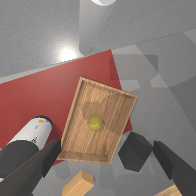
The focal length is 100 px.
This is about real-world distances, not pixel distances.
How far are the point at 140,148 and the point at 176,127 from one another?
212 mm

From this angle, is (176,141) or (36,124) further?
(176,141)

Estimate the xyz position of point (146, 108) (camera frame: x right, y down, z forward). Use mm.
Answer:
(166, 38, 344)

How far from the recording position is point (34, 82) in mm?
267

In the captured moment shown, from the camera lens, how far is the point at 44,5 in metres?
0.86

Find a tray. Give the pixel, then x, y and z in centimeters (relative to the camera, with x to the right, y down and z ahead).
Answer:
(112, 116), at (4.5, 5.8, 32.2)

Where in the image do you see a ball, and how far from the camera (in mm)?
[95, 122], 273 mm

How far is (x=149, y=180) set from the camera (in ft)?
1.45

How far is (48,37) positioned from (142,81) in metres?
0.93

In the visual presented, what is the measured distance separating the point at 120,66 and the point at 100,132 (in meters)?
0.21

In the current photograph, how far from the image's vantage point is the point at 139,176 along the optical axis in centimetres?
42.2

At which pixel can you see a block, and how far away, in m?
(135, 151), 0.302 m

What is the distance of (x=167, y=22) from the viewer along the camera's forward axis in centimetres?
103.9

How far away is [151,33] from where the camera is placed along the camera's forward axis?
3.419 ft

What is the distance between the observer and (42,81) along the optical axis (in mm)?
269

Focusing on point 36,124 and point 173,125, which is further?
point 173,125

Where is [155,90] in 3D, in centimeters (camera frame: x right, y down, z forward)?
(19.2, -2.6, 33.1)

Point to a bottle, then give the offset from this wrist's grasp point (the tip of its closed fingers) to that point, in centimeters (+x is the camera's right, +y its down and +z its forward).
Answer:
(19, 150), offset (-12.9, 3.8, 7.6)

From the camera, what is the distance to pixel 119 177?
0.40m

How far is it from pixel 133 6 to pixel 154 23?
272 mm
